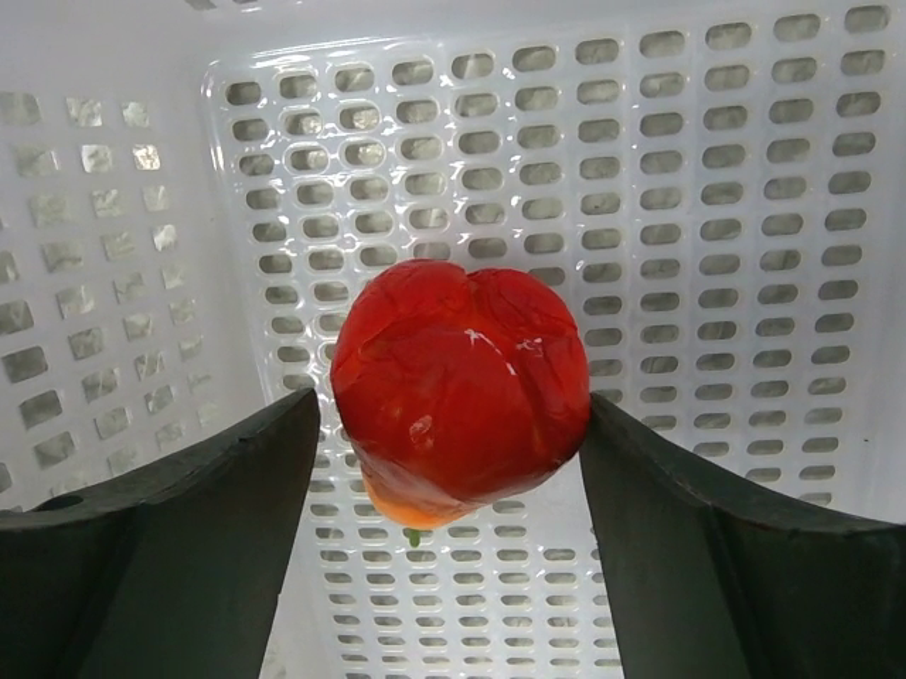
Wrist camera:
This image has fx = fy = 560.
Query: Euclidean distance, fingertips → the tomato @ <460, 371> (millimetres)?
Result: 35
